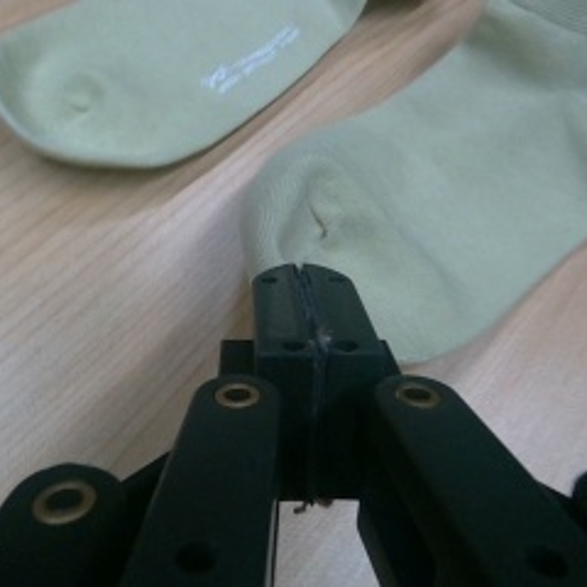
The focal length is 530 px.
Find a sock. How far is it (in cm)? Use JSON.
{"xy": [443, 194], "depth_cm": 17.0}
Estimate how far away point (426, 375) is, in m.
0.14
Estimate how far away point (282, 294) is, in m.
0.10
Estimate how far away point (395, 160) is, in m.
0.17
